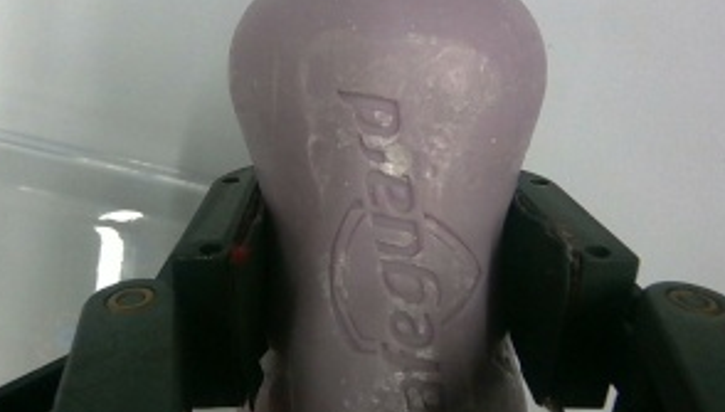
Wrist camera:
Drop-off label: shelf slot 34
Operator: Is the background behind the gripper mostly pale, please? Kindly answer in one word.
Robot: Yes
Operator: If you measured straight from the surface at (686, 272) to the surface at (514, 368) with a ruler, what would you get?
Robot: 10.8 cm.
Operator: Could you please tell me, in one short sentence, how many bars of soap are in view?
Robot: There is one bar of soap in view.
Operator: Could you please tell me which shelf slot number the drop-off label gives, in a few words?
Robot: Shelf slot 34
Operator: Depth to the lilac soap bar at (388, 255), please.
Robot: 6.9 cm.
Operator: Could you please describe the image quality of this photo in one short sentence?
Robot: The photo is slightly soft and grainy, though the main details are still clear.
Operator: The surface at (102, 60) is how far from the surface at (511, 302)?
Robot: 13.3 cm.
Operator: What's the distance between the lilac soap bar at (388, 255) and the surface at (395, 349)?
Robot: 1.2 cm.
